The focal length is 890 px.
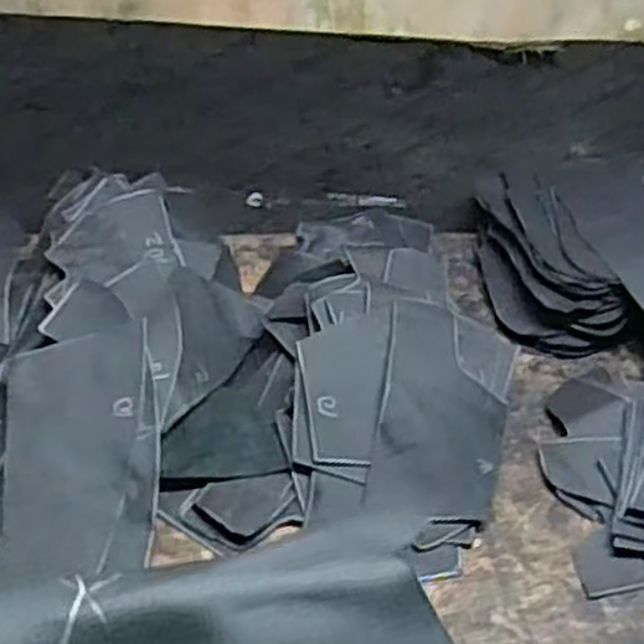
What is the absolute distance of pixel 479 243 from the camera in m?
0.701

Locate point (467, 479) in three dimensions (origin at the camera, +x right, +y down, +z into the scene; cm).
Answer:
(8.2, 8.8, 50.3)

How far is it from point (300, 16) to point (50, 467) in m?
0.378

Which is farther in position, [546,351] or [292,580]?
[546,351]

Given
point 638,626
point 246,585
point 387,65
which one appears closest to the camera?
point 246,585

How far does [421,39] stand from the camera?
66.8 centimetres

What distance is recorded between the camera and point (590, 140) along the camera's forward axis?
716 millimetres

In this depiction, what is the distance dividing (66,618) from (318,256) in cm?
46.7

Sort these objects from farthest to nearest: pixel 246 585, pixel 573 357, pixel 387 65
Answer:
pixel 387 65
pixel 573 357
pixel 246 585

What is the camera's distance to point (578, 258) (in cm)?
61.8

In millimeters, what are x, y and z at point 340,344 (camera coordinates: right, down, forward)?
(12, 13, 527)

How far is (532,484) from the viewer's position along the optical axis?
0.525 metres

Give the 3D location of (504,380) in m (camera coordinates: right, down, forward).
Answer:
(0.113, 0.036, 0.545)

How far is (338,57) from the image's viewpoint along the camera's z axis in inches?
27.05

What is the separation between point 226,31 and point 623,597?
0.478 metres

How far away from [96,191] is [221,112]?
0.141 m

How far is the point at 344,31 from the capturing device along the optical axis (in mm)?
678

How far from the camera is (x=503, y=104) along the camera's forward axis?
2.311 feet

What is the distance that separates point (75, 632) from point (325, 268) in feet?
1.477

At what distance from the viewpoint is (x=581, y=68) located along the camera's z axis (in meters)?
0.683

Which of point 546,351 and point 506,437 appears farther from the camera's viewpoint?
point 546,351

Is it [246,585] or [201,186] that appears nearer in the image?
[246,585]

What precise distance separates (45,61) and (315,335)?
339mm
